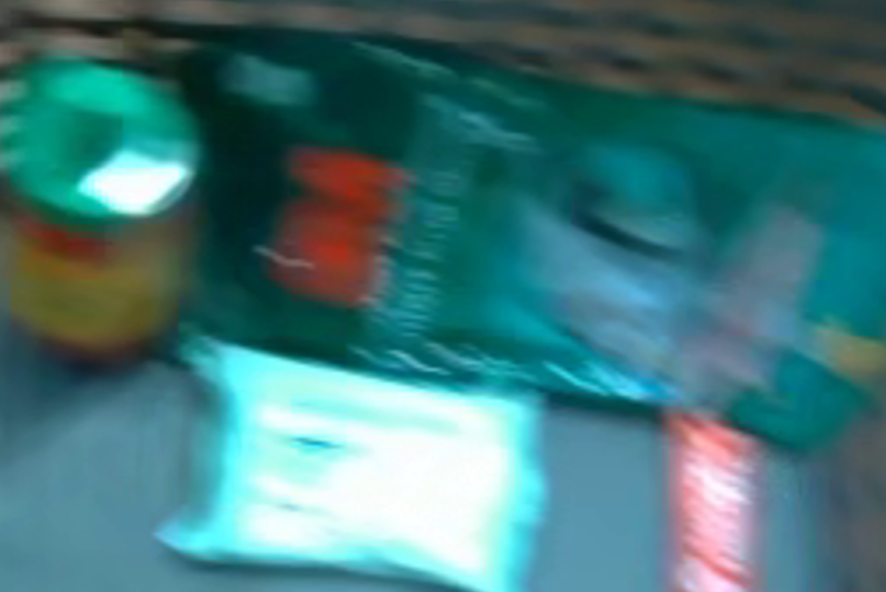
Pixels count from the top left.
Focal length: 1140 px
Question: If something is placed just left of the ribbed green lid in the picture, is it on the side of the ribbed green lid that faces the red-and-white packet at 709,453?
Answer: No

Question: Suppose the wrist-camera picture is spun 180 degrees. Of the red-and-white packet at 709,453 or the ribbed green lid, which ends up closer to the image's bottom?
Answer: The ribbed green lid

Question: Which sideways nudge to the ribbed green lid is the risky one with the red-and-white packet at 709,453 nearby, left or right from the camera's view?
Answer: Right

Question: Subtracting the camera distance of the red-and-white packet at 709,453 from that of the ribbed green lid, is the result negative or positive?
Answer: Negative

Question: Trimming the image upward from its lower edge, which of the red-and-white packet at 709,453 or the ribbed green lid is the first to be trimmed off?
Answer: The red-and-white packet

